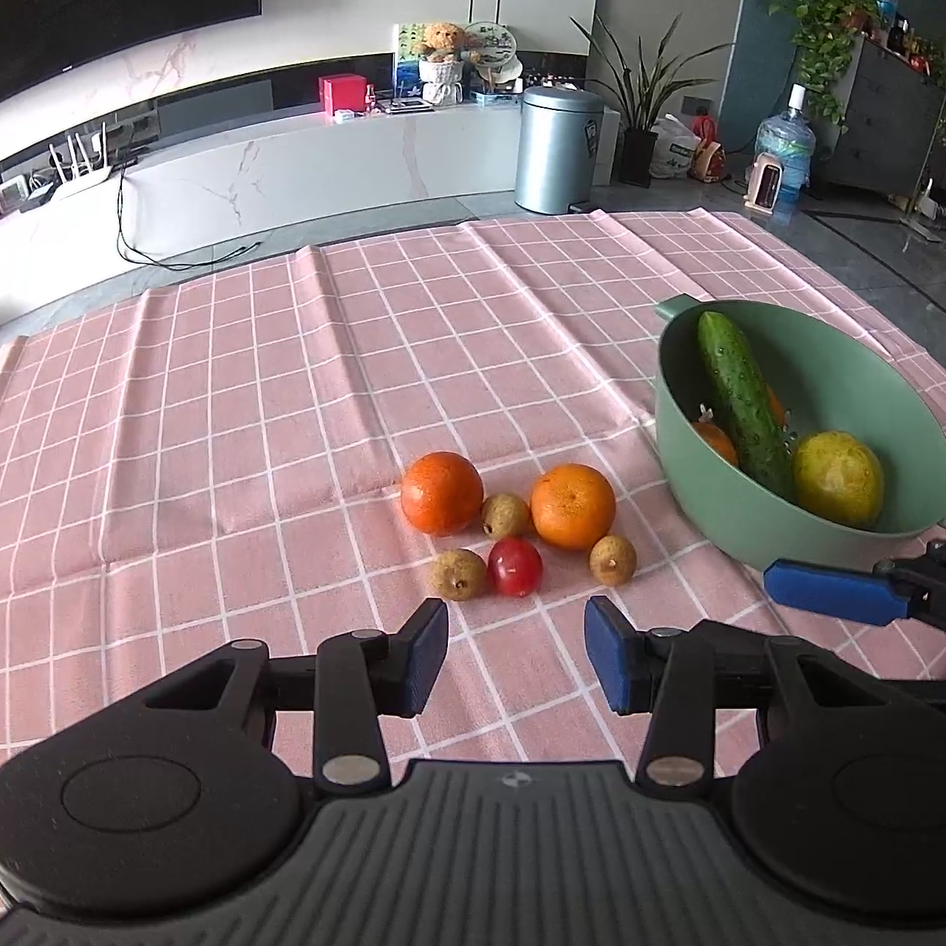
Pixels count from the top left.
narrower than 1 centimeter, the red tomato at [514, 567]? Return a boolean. False
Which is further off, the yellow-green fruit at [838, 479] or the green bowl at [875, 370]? The green bowl
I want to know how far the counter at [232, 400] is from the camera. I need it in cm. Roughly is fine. 35 centimeters
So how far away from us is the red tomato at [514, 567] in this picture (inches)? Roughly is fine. 10 inches
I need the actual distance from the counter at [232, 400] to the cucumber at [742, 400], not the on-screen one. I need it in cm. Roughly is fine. 33 centimeters
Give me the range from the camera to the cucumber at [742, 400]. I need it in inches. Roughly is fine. 12 inches
